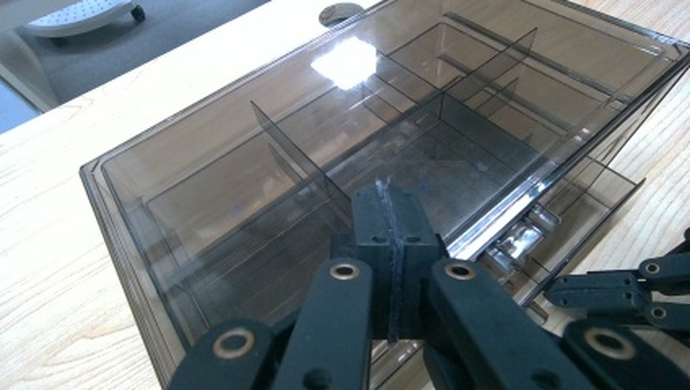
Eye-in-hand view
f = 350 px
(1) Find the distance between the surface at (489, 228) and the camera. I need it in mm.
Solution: 115mm
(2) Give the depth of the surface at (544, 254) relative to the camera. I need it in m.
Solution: 0.211m
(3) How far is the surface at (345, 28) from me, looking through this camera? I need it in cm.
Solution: 19.3cm
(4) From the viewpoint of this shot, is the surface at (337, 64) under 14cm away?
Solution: no
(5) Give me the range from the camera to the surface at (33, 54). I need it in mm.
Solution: 1458mm
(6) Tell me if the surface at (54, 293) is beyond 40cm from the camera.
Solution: no
